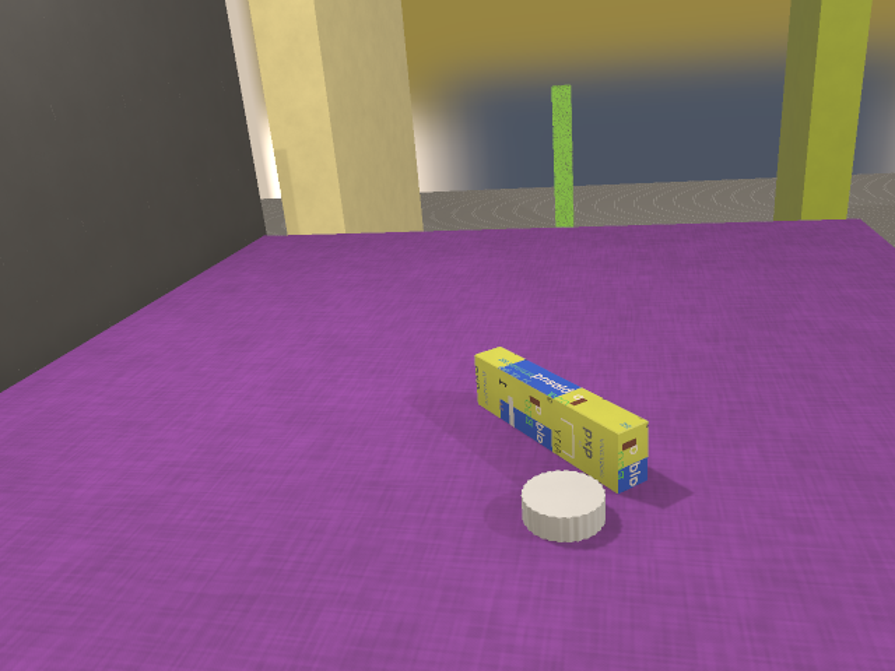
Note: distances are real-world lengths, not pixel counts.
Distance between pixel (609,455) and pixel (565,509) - 5.8 cm
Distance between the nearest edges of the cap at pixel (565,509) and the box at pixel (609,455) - 1.7 cm
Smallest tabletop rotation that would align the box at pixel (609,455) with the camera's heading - 29 degrees
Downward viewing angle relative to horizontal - 22 degrees
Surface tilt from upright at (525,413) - 0 degrees
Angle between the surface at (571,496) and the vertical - 90 degrees
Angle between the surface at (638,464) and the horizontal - 90 degrees
